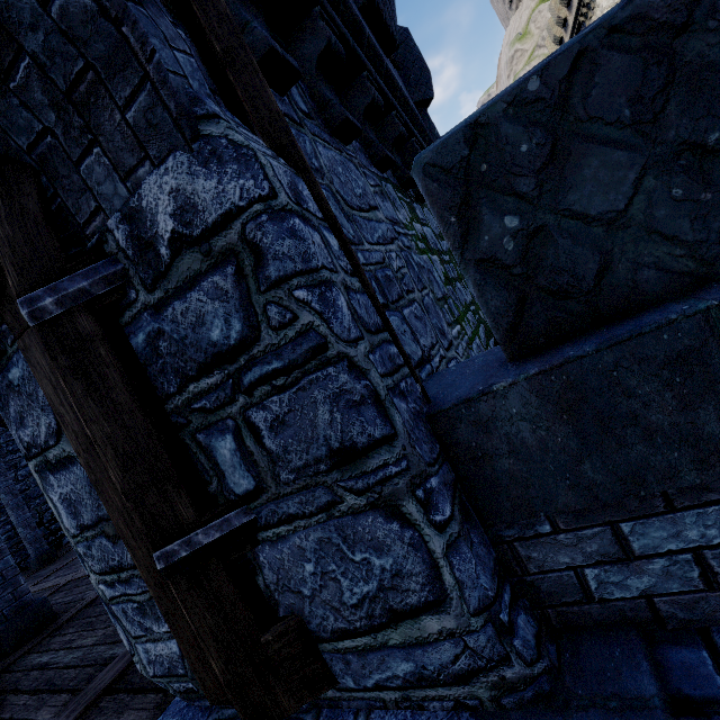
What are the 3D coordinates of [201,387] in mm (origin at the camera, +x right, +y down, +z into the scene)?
(-649, 113, 1479)

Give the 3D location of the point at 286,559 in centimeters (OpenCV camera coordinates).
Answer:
(-31, 84, 151)

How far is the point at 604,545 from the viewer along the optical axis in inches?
51.9

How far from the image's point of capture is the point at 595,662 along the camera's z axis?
127 cm

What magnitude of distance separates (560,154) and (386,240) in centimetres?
175

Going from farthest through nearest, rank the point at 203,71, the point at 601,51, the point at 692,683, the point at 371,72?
the point at 371,72 > the point at 203,71 > the point at 601,51 > the point at 692,683

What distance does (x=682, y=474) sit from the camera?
117 cm

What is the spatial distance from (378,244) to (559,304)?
160cm

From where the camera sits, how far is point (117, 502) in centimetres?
187

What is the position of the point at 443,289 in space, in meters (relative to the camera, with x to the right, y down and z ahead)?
(0.98, -0.82, 4.22)

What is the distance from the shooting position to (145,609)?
2.02 metres

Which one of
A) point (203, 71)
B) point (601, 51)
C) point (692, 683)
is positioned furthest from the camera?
point (203, 71)

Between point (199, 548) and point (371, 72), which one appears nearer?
point (199, 548)

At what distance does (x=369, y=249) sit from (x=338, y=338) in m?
1.45

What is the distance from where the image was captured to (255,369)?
1350 mm

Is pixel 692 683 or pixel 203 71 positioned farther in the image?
pixel 203 71

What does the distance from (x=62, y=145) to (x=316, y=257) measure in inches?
45.3

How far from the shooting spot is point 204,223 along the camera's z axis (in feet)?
4.25

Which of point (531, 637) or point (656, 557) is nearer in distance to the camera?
point (656, 557)

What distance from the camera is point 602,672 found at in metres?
1.23

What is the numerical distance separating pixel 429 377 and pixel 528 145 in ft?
4.37

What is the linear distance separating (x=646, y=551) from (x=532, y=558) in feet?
1.24

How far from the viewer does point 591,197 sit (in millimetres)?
1329
